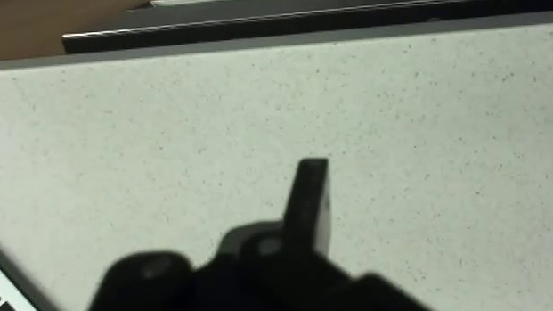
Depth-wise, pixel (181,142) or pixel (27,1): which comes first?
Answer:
Pixel (181,142) is nearer.
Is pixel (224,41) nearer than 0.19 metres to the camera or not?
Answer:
No.
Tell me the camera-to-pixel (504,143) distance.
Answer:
It's roughly 0.40 metres from the lens.
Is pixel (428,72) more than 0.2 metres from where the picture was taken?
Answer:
Yes.
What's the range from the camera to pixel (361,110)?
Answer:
Its depth is about 0.43 metres.
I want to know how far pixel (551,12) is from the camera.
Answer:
It's 0.38 metres away.
